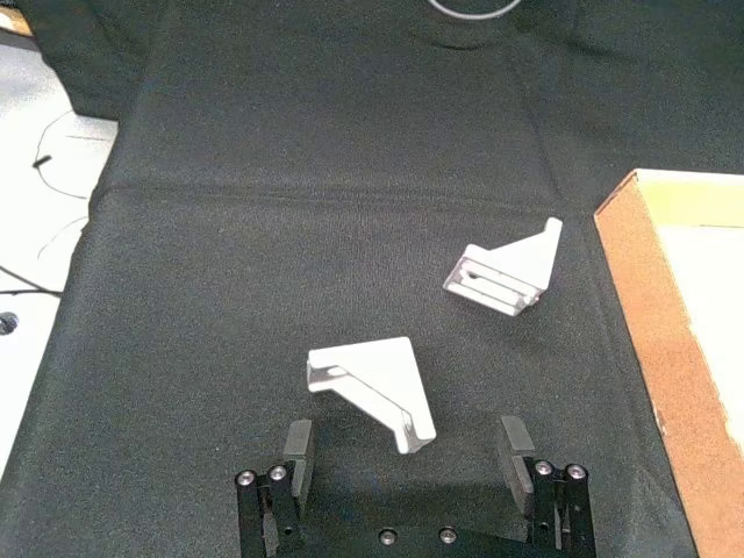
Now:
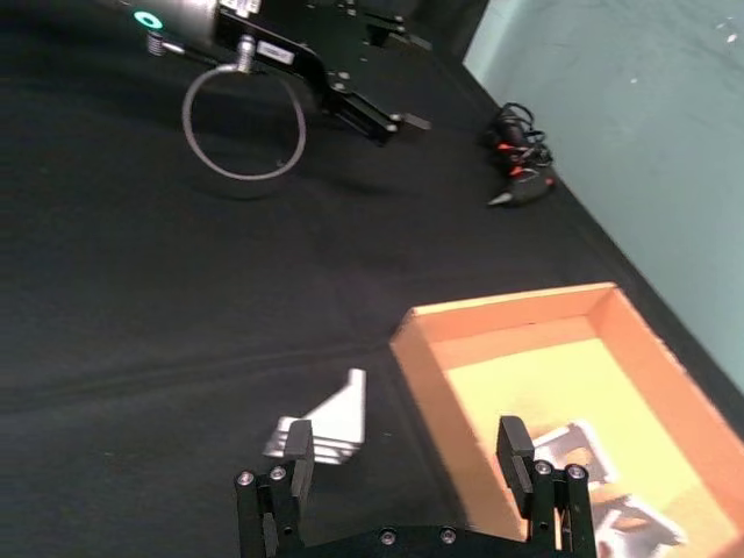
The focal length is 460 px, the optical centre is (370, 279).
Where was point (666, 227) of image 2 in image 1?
out of view
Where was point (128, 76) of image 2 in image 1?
out of view
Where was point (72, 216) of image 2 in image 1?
[297, 47]
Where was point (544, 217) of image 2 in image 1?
out of view
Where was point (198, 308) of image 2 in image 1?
[398, 144]
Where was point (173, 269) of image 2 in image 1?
[379, 105]
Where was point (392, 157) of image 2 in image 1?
[633, 17]
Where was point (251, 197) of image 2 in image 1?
[463, 45]
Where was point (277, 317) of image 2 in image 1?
[473, 166]
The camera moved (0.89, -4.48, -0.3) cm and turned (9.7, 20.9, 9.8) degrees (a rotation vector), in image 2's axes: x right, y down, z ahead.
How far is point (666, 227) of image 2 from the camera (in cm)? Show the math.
Same point in image 1: out of view, so can't triangulate
Estimated depth ≈ 71.9 cm
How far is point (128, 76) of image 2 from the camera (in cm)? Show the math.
Same point in image 1: out of view, so can't triangulate
Estimated depth ≈ 38.6 cm
